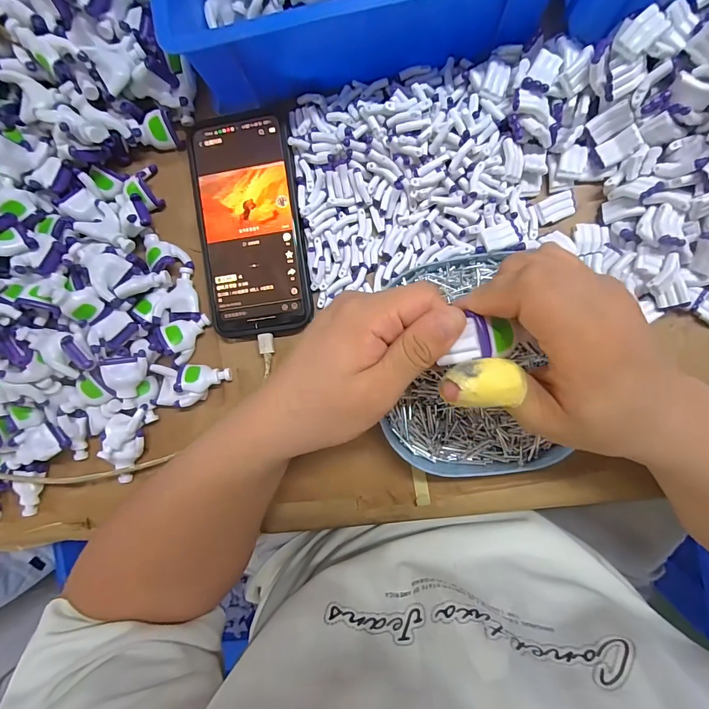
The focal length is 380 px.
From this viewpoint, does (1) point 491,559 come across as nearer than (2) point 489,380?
No

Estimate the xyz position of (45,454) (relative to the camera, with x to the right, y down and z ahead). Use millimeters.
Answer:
(-235, 76, 291)

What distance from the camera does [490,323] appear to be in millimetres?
177

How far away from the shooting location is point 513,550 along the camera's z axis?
0.296 metres

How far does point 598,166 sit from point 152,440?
38.9 centimetres

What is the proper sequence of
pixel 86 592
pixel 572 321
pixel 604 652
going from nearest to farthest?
pixel 572 321 < pixel 604 652 < pixel 86 592

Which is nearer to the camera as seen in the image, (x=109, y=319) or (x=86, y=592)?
(x=86, y=592)

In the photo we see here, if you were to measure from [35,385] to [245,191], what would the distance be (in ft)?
0.688

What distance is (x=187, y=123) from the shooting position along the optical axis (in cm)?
30.0

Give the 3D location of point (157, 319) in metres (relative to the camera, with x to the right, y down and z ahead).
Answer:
(-0.151, -0.027, 0.294)

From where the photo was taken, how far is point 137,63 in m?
0.270

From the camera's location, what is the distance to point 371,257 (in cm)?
28.4

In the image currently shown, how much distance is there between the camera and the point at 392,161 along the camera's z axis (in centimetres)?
26.7

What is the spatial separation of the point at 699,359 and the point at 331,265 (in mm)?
266

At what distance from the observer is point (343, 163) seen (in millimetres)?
272

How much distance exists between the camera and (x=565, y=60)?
0.242 meters

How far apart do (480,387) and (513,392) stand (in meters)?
0.019

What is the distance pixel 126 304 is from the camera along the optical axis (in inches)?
11.59

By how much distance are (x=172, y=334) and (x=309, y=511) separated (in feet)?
0.574

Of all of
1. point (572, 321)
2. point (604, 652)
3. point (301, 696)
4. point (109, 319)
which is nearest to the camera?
point (572, 321)

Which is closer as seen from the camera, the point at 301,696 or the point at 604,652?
the point at 301,696

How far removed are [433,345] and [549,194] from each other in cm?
17.8

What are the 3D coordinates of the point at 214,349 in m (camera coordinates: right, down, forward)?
(-0.111, -0.004, 0.304)
